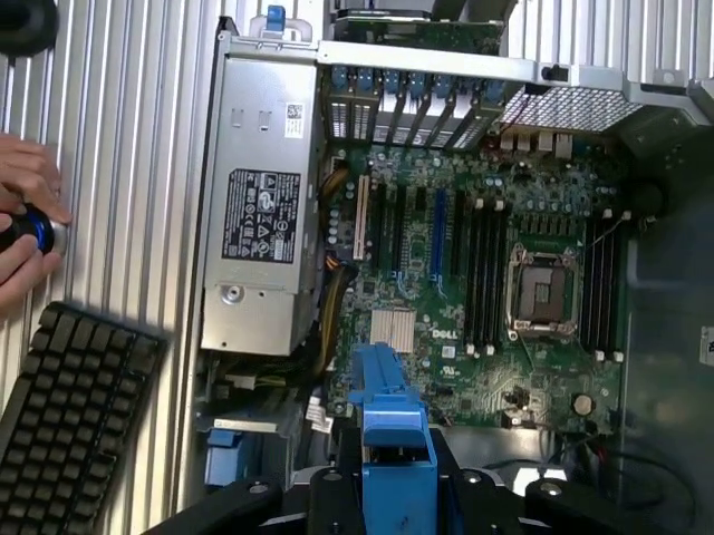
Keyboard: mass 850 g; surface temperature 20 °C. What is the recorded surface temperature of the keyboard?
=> The recorded surface temperature of the keyboard is 20 °C.
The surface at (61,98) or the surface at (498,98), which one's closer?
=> The surface at (498,98).
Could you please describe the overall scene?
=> An opened computer case rests on a ridged metallic surface, revealing a green circuit board and a silver power supply. A dark keyboard lies to the left, and a person's hands hold a small dark object near the left edge. A blue and black gripper extends into view from the bottom.
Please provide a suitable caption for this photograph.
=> A blue and black robotic gripper reaches over the exposed interior of a desktop computer.
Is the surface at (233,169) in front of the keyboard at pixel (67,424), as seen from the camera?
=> Yes.
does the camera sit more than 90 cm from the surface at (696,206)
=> No.
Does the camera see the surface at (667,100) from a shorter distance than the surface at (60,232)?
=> Yes.
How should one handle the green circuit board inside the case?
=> One should disconnect the power, discharge any static electricity and hold the board only by its edges.
